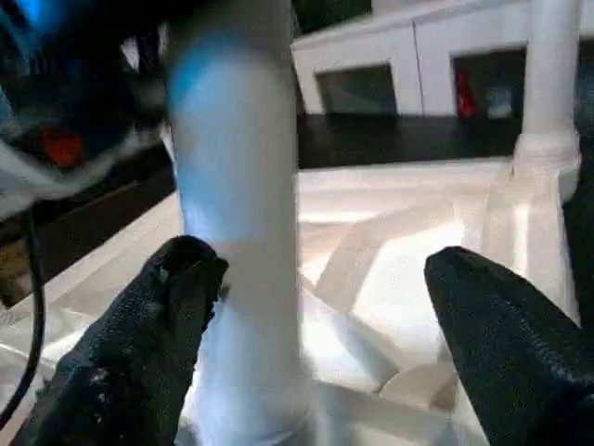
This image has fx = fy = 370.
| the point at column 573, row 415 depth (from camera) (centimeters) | 5.8 |
